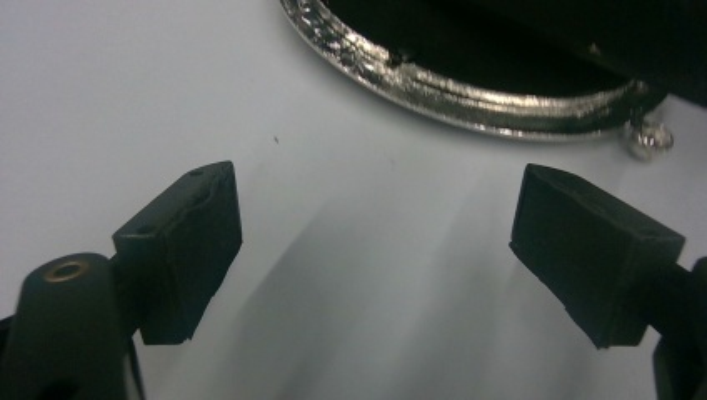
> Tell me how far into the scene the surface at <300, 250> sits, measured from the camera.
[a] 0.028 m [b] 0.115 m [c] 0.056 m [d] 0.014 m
b
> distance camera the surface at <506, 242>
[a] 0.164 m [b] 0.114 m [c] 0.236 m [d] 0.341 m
b
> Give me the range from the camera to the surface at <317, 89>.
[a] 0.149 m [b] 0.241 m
a
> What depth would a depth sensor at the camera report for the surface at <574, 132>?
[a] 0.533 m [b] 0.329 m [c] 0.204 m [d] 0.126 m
d
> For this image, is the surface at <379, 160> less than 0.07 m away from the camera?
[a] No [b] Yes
a
